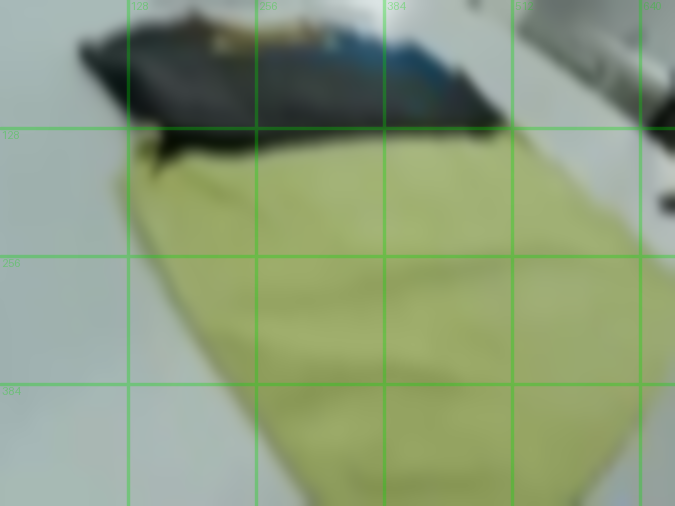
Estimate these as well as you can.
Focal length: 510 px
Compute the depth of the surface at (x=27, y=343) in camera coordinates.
~0.154 metres
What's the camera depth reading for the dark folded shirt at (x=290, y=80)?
~0.350 metres
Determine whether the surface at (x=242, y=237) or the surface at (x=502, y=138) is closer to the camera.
the surface at (x=242, y=237)
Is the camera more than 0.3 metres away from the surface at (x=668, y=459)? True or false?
false
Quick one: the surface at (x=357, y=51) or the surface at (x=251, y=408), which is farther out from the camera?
the surface at (x=357, y=51)
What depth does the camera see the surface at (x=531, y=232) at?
~0.314 metres
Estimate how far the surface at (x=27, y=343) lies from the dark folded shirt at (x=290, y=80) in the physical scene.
~0.259 metres
